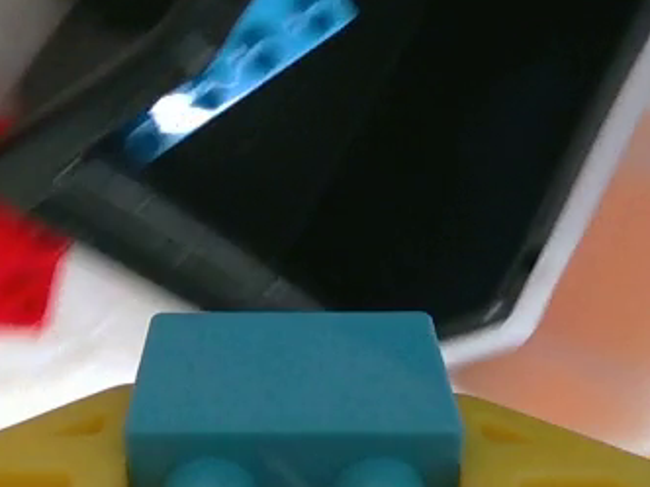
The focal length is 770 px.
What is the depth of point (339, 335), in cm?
8.5
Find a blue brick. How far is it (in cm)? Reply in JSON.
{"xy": [294, 437], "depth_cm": 7.2}
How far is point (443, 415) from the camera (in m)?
0.074
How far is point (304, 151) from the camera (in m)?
0.245
